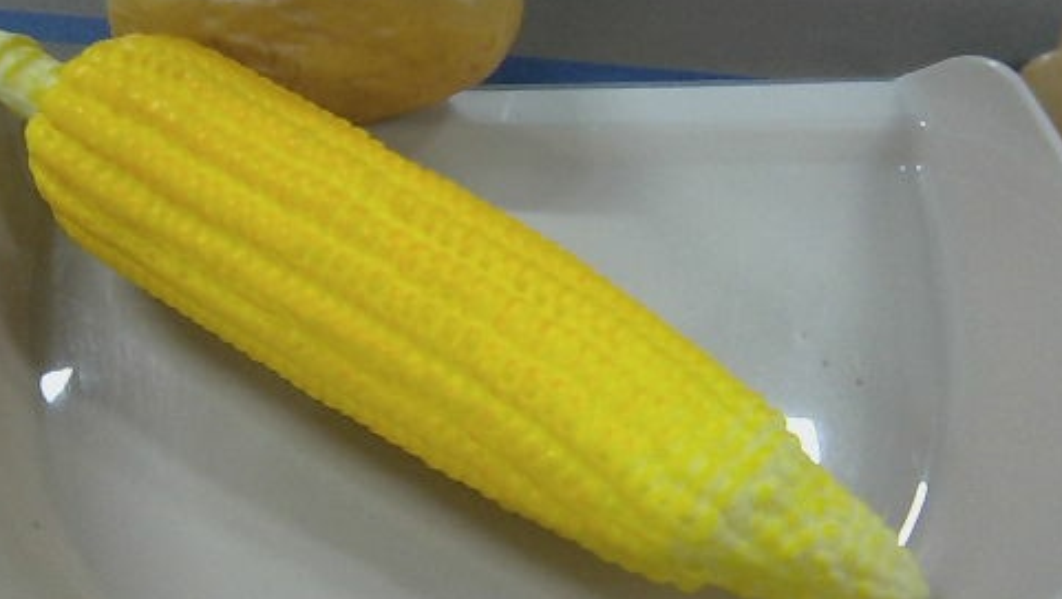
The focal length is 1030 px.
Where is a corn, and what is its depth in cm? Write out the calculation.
Pixel: (343, 264)
Opposite edges: (382, 437), (511, 218)
Size in the image = √((511 − 382)² + (437 − 218)²) = 254 px
True size ≈ 4.6 cm
Distance = focal length × true size / size in the image = 1030 × 4.6 / 254 = 18.7 cm
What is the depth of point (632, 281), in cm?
23.2
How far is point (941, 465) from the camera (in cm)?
20.8
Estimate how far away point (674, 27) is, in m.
0.277
